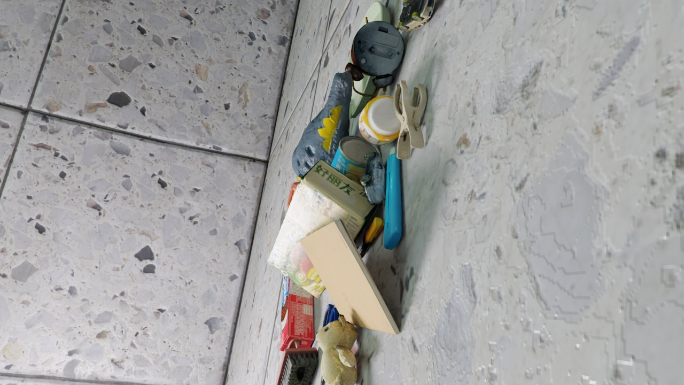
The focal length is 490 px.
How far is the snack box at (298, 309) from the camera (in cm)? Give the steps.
Edge pixels: (285, 276), (283, 351)
True span ≈ 15.6 cm
Span in the image = √((285 - 283)² + (351 - 276)²) = 75 px
Distance from the camera = focal length · true span / span in the image = 490 · 15.6 / 75 = 101.9 cm
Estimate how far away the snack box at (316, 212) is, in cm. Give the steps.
Edge pixels: (347, 177), (286, 276)
True span ≈ 18.8 cm
Span in the image = √((347 - 286)² + (276 - 177)²) = 116 px
Distance from the camera = focal length · true span / span in the image = 490 · 18.8 / 116 = 79.4 cm
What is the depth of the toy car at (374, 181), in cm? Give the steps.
Edge pixels: (374, 152), (372, 204)
True span ≈ 7.5 cm
Span in the image = √((374 - 372)² + (204 - 152)²) = 52 px
Distance from the camera = focal length · true span / span in the image = 490 · 7.5 / 52 = 70.7 cm
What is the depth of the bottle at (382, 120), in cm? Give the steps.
Edge pixels: (380, 95), (380, 145)
True span ≈ 7.2 cm
Span in the image = 145 - 95 = 50 px
Distance from the camera = focal length · true span / span in the image = 490 · 7.2 / 50 = 70.6 cm
